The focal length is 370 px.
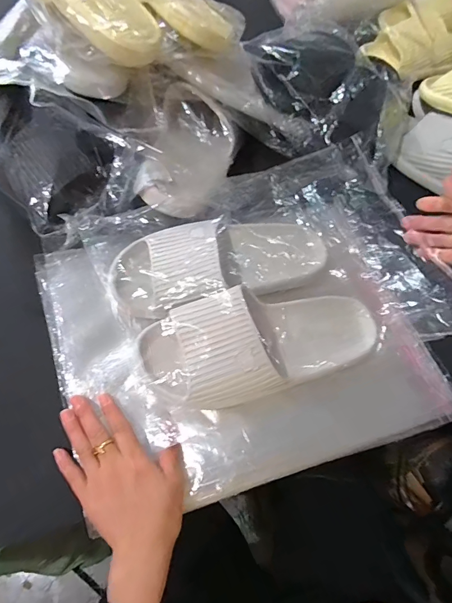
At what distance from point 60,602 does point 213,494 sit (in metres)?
0.899

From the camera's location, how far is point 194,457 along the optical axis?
1.153 ft

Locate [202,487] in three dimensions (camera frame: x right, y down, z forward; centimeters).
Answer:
(-2.2, 17.7, 33.6)

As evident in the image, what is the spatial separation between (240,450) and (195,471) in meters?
0.048

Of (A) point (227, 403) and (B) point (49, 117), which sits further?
(B) point (49, 117)

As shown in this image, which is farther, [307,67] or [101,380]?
[307,67]

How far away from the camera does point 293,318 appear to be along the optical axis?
1.342 feet

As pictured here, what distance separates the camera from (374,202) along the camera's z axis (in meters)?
0.479

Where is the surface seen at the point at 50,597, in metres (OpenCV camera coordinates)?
(-0.446, 0.754, 0.862)

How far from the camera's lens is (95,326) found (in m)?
0.404

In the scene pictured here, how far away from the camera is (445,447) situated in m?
0.709

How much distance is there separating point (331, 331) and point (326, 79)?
35.5 cm

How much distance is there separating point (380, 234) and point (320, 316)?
5.38 inches

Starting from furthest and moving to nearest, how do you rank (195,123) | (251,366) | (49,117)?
(195,123) > (49,117) > (251,366)

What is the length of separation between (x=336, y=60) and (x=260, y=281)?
33.1 cm

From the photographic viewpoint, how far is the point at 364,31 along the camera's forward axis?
24.85 inches

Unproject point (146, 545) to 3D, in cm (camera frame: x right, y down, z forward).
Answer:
(-6.7, 20.4, 28.9)

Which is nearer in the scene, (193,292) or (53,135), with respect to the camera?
(193,292)

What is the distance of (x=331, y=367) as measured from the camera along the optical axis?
384 millimetres

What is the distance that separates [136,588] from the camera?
10.77 inches

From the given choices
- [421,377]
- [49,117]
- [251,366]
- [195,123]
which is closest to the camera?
[251,366]

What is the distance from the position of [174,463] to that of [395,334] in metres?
0.271

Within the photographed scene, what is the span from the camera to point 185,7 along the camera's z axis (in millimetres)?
433
